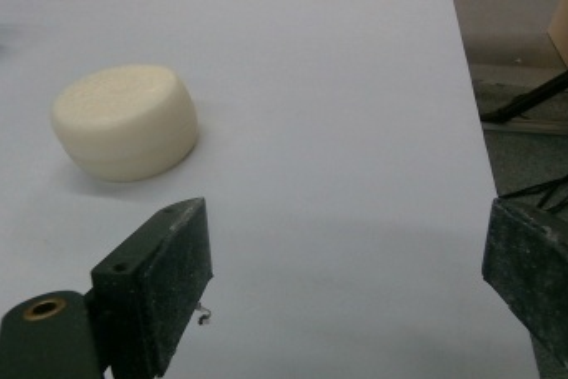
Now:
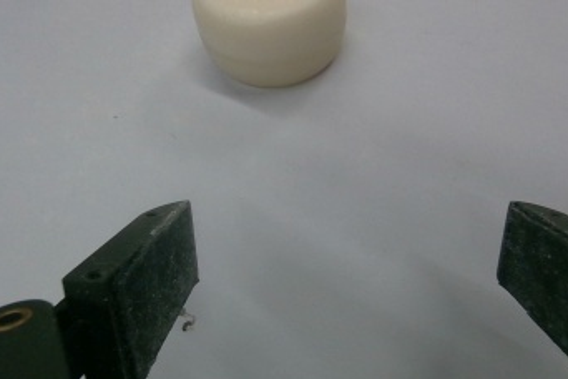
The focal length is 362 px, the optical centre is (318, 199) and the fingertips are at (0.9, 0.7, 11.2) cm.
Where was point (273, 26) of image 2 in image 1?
[126, 126]
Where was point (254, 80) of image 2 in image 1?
[124, 176]
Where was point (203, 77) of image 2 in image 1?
[74, 185]
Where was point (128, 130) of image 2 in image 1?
out of view
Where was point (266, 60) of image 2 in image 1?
[128, 155]
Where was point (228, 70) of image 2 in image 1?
[97, 174]
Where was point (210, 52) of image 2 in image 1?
[78, 163]
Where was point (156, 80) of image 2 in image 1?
[26, 198]
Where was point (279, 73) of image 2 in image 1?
[144, 164]
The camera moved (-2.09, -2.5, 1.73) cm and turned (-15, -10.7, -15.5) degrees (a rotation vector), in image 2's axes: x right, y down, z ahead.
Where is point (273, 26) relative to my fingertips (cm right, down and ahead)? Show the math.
In image 1: (126, 126)
Lens distortion: small
With the camera's turn undone = (126, 126) rotated by (15, 10.7, 15.5) degrees = (229, -13)
Disparity in x = 229 − 273 = -44 px
Pixels from centre = 229 − 318 = -89 px
Depth = (focal length × move right − pixels from centre × move ahead) ÷ disparity = (362 × (-2.09) − (-89) × 1.73) ÷ (-44) = (-756.58 − (-153.97)) ÷ (-44) = -602.61 ÷ (-44) = 13.7 cm
Right of the camera = (x − centre x) × depth ÷ focal length = (273 − 318) × 13.7 ÷ 362 = -1.7 cm
Down from the camera = (y − centre y) × depth ÷ focal length = (26 − 199) × 13.7 ÷ 362 = -6.5 cm
Offset = (right, down, depth) − fingertips = (-1.7, -6.5, 13.7) − (0.9, 0.7, 11.2) = (-2.6, -7.2, 2.5) cm
If I closed now, would that point be between the fingertips? no
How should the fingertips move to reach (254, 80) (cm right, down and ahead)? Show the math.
In image 1: (124, 176)
Lens distortion: small
With the camera's turn undone = (124, 176) rotated by (15, 10.7, 15.5) degrees = (219, 41)
Disparity in y = 41 − 80 = -39 px
Pixels from centre = 41 − 199 = -158 px
Depth = (focal length × move down − pixels from centre × move ahead) ÷ disparity = (362 × (-2.5) − (-158) × 1.73) ÷ (-39) = (-905 − (-273.34)) ÷ (-39) = -631.66 ÷ (-39) = 16.2 cm
Right of the camera = (x − centre x) × depth ÷ focal length = (254 − 318) × 16.2 ÷ 362 = -2.9 cm
Down from the camera = (y − centre y) × depth ÷ focal length = (80 − 199) × 16.2 ÷ 362 = -5.3 cm
Offset = (right, down, depth) − fingertips = (-2.9, -5.3, 16.2) − (0.9, 0.7, 11.2) = (-3.8, -6.0, 5.0) cm
If I closed now, would that point be between the fingertips? no
